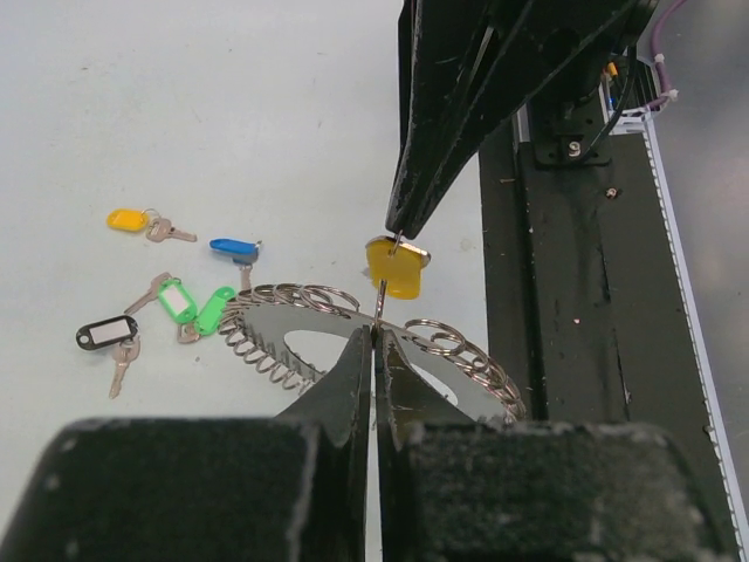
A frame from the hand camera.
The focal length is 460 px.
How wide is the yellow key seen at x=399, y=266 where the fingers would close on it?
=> about 2.1 cm
